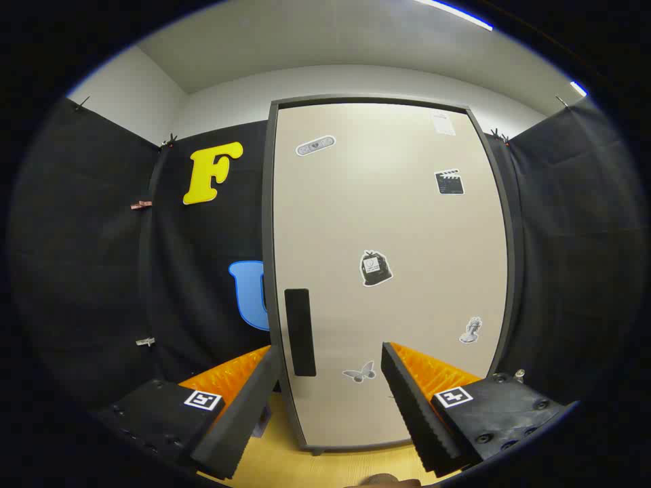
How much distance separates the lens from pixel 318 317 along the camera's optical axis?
0.278m

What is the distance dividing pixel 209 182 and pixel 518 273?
152.9 centimetres

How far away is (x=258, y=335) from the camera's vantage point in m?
0.742

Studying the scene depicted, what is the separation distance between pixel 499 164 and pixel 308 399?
1.335 m

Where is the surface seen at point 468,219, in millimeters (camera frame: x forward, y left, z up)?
(279, -212, 43)

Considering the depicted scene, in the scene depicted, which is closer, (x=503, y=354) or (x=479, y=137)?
(x=479, y=137)

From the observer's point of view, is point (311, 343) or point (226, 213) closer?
point (311, 343)

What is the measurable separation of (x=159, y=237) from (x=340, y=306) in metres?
0.916

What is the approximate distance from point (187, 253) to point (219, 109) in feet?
3.221

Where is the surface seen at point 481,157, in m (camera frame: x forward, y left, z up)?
(0.287, -0.266, 0.175)

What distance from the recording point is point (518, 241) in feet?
2.571

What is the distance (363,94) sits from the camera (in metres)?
0.325

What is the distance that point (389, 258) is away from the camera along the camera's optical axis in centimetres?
28.3

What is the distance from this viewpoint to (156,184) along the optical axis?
84.3cm

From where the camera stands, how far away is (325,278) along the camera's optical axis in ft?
0.937

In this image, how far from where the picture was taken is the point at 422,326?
26.8 cm

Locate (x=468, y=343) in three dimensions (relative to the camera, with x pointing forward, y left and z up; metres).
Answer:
(0.257, -0.219, -0.174)

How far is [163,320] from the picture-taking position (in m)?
0.697

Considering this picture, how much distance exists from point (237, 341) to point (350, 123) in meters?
0.866

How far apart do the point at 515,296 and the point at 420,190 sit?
99.9 centimetres

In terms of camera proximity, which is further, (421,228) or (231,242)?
(231,242)
